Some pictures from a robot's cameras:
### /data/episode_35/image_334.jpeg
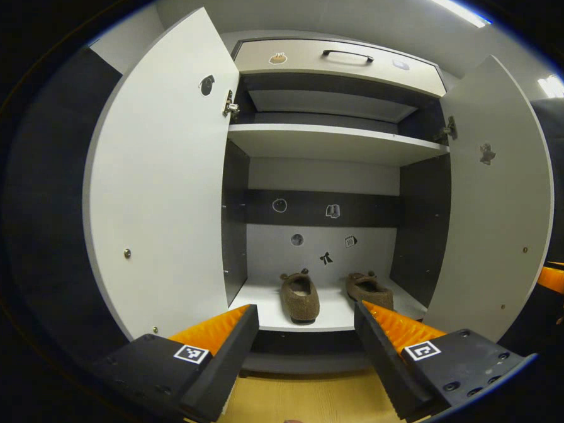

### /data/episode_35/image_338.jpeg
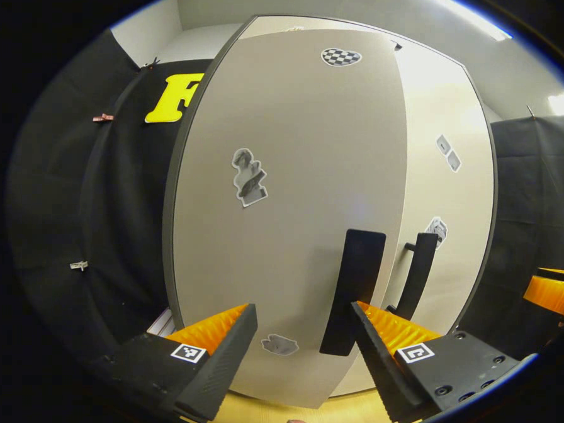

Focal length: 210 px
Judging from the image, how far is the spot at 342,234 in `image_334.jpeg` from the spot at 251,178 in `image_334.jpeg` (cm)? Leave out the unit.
35.1

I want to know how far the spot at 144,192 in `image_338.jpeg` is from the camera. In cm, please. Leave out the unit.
69.7

